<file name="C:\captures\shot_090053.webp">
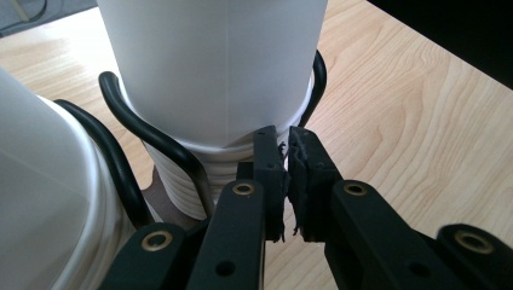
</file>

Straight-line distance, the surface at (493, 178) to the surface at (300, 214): 11.4 in.
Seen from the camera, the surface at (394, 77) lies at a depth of 12.7 in.
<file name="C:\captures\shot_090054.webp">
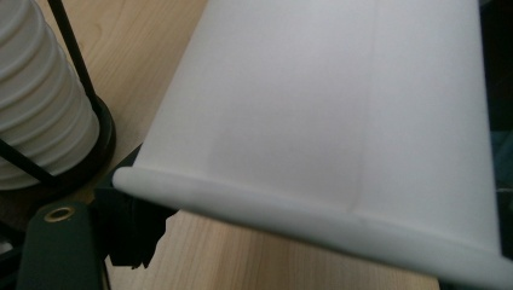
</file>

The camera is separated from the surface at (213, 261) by 7.0 in.
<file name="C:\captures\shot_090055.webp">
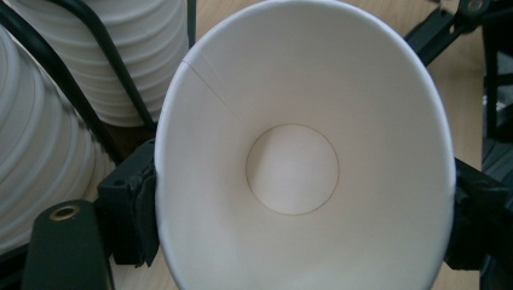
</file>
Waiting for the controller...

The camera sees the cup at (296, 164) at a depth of 5.9 in.
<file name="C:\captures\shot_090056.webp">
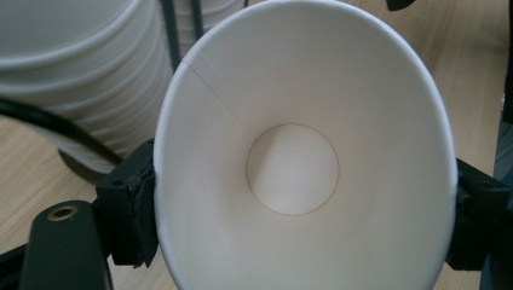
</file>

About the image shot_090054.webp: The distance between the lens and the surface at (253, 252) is 7.3 in.
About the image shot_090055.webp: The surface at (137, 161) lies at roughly 3.0 in from the camera.
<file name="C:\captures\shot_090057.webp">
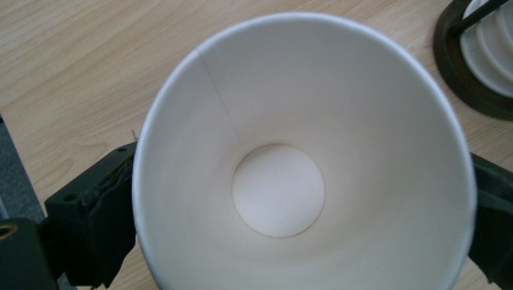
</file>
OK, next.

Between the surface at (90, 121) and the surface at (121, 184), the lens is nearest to the surface at (121, 184).
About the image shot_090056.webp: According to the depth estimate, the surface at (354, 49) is 3.2 in from the camera.
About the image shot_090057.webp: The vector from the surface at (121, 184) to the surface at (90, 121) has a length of 5.7 in.
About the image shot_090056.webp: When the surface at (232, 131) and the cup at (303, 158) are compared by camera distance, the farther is the cup at (303, 158).
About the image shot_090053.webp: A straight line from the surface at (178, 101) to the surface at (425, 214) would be 9.5 in long.
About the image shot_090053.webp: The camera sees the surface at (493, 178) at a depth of 10.3 in.
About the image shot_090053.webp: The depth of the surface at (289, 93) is 3.5 in.
